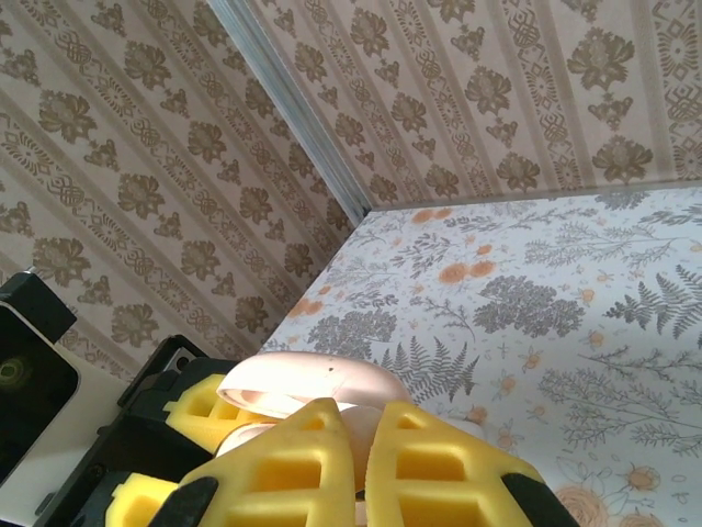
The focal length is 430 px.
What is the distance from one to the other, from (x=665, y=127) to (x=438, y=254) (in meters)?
0.32

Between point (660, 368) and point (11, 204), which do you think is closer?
point (660, 368)

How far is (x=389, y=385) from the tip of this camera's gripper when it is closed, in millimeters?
12

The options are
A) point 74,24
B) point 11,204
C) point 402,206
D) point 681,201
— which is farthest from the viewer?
point 402,206

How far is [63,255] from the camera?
57.8 cm

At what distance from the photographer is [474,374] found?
45.4 cm

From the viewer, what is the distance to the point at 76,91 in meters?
0.58

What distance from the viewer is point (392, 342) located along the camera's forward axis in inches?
21.91

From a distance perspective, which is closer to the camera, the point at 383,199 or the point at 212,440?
the point at 212,440

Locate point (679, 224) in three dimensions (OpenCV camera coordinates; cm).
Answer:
(35.3, -4.2, 45.9)

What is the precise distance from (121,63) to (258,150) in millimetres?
245

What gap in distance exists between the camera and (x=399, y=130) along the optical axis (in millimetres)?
734

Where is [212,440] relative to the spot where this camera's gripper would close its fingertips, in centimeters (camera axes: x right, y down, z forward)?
(-4.5, 1.9, 3.7)

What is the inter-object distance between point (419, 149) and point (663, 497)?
0.58 metres

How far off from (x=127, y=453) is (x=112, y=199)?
575mm

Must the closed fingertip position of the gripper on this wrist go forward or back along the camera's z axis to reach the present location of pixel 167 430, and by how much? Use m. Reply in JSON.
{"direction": "forward", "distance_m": 0.047}

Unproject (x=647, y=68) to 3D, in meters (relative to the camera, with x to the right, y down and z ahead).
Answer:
(0.324, -0.215, 0.467)

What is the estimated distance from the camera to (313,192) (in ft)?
2.83

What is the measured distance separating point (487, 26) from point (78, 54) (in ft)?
1.80

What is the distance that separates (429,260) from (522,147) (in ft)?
0.70

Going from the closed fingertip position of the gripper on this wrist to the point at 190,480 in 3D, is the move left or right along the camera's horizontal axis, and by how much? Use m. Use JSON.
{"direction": "left", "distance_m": 0.025}

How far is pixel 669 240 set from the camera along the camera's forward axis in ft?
1.48

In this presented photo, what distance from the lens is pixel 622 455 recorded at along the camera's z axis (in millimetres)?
329

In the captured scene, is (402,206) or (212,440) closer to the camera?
(212,440)

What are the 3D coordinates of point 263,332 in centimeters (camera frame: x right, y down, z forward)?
(-16.8, 12.8, 79.6)

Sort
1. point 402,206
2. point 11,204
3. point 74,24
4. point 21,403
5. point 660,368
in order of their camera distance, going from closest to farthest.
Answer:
1. point 21,403
2. point 660,368
3. point 11,204
4. point 74,24
5. point 402,206

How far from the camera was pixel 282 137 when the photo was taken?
80.9 cm
